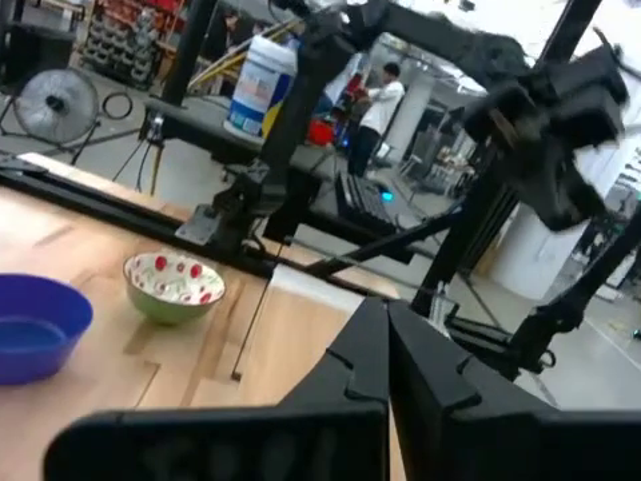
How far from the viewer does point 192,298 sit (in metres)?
0.574

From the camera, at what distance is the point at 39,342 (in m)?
0.436

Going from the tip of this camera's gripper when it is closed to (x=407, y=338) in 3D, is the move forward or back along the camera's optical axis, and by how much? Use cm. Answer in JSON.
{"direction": "back", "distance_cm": 2.6}

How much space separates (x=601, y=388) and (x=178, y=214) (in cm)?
356.6

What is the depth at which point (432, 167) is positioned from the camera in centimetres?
390.6

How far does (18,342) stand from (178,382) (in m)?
0.152

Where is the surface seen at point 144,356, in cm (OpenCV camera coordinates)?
(-18.7, 12.4, 47.4)

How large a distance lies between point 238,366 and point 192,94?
74.2cm

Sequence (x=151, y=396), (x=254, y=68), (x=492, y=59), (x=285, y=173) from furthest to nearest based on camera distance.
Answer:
(x=254, y=68), (x=285, y=173), (x=492, y=59), (x=151, y=396)

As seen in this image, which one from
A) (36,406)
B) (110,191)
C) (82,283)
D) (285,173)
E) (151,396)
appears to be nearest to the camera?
(36,406)

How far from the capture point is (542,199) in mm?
388

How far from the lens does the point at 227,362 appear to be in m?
0.515

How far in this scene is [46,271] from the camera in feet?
1.775

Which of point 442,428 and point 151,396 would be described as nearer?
point 442,428

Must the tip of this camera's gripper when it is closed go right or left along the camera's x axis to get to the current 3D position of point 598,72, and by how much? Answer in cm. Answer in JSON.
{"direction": "right", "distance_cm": 27.1}

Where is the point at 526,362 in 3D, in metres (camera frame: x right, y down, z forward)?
(0.403, 0.239, 0.814)

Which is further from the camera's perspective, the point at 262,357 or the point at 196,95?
the point at 196,95

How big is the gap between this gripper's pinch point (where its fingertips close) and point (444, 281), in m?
0.680

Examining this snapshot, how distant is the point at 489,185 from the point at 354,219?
0.439m

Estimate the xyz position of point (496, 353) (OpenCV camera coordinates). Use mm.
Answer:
(335, 215, 799)

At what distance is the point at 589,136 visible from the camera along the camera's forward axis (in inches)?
16.11

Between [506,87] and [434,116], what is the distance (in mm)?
3627

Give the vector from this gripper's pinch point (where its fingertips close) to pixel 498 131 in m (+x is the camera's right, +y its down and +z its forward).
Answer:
(0.152, -0.124, 0.292)

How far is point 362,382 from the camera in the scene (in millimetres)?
65

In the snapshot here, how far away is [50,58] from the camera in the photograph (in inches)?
141.35

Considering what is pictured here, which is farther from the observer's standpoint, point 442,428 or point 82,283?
point 82,283

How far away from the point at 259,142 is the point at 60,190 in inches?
17.34
